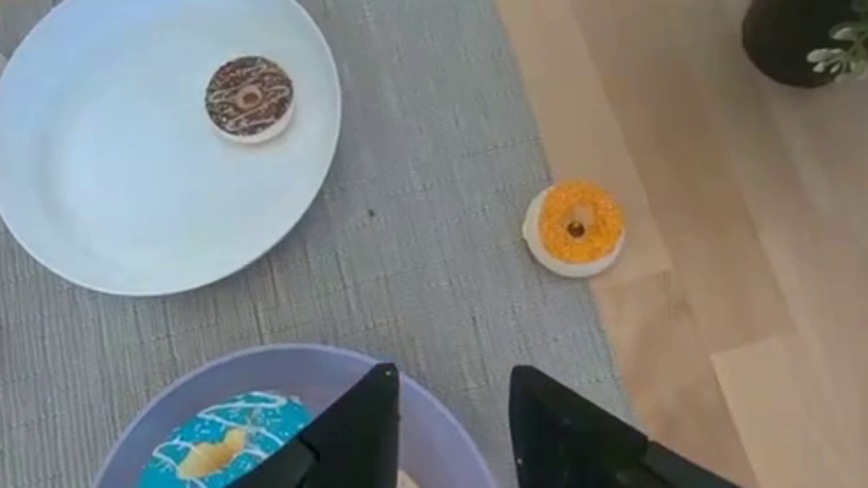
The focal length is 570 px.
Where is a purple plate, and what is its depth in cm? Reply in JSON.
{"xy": [312, 372], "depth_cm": 28.5}
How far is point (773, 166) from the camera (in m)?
0.313
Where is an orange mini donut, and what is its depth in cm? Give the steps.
Pixel: (574, 217)
Edge pixels: (540, 194), (609, 263)
Span in the image = sqrt((609 - 540)**2 + (263 - 194)**2) = 98 px
Physical span ~ 5.1 cm
Distance from the camera = focal length * physical span / span in the image = 570 * 5.1 / 98 = 29.7 cm
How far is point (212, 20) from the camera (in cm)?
33.8
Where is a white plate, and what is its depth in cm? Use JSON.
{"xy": [145, 205], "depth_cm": 32.4}
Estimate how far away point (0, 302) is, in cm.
32.0
